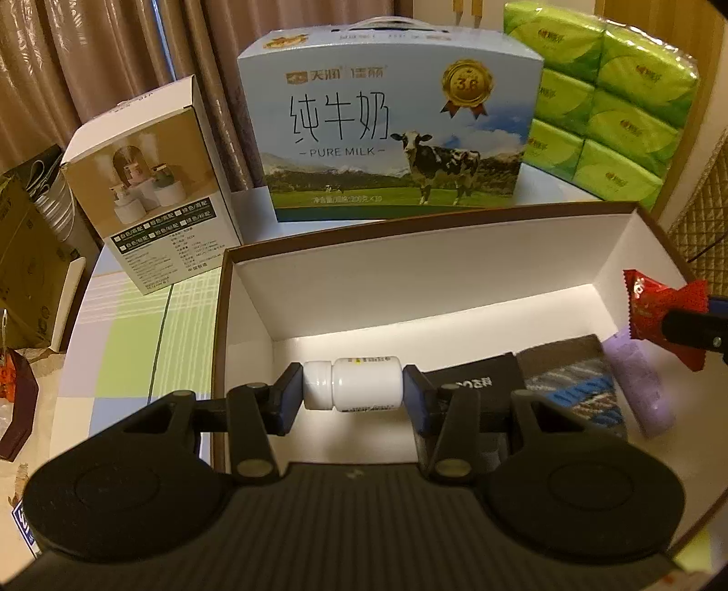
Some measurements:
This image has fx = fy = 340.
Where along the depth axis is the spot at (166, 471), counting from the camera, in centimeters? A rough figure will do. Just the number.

5

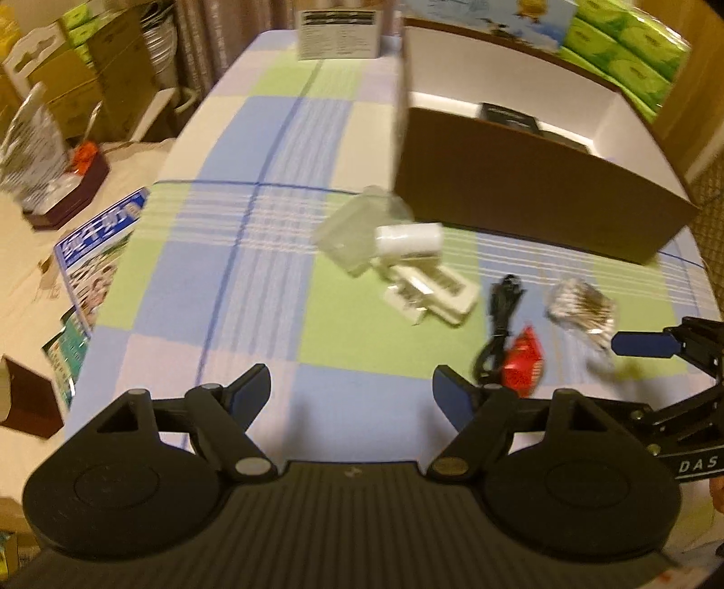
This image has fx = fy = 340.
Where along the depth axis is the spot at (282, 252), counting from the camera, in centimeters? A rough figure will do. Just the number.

29

